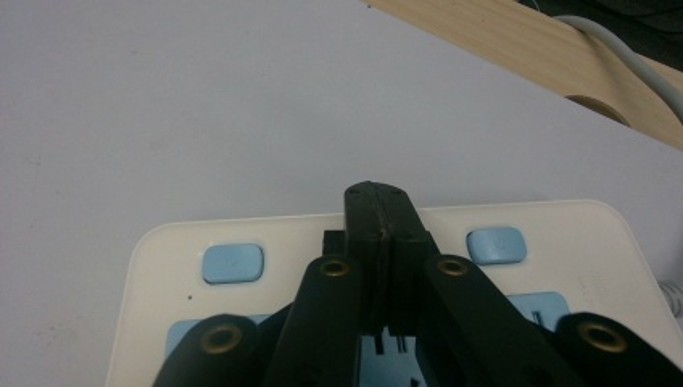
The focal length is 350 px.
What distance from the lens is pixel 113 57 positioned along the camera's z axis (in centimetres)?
18.4

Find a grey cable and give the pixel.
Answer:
(612, 39)

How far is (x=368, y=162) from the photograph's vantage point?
0.162 metres

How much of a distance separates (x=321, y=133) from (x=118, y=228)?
95 mm

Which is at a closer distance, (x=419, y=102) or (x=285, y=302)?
(x=285, y=302)

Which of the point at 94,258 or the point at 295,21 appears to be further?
the point at 295,21

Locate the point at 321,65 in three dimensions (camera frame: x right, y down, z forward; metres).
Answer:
(-0.011, -0.069, 0.189)

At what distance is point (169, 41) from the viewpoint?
0.192 m

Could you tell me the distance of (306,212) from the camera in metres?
0.149

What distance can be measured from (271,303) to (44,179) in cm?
12.3

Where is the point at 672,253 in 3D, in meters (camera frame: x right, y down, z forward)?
(0.140, 0.026, 0.147)

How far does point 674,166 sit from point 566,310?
12.1 centimetres

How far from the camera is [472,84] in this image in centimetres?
18.7

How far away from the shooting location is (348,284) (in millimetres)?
66

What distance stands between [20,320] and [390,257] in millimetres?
137

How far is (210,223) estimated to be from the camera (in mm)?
113

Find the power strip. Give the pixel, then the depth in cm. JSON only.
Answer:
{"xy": [566, 234], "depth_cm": 11.7}

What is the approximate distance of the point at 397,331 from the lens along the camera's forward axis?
78 millimetres

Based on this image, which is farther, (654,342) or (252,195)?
(252,195)
